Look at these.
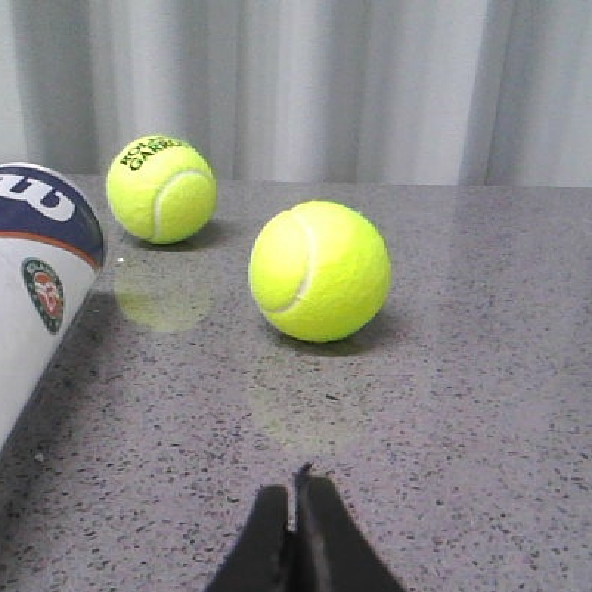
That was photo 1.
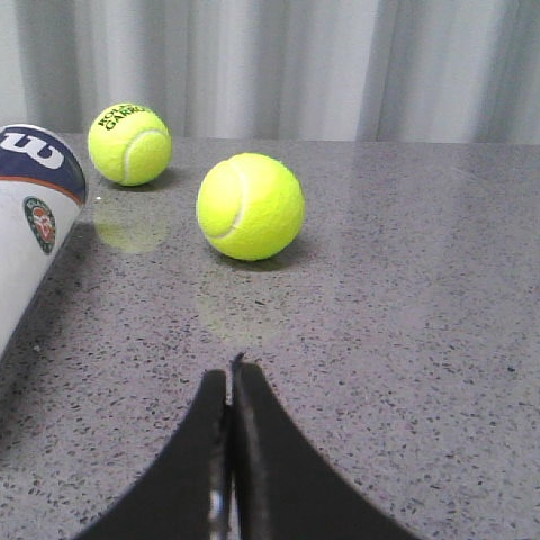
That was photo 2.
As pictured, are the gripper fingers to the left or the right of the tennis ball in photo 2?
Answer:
right
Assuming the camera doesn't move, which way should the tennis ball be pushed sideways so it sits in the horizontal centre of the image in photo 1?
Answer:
right
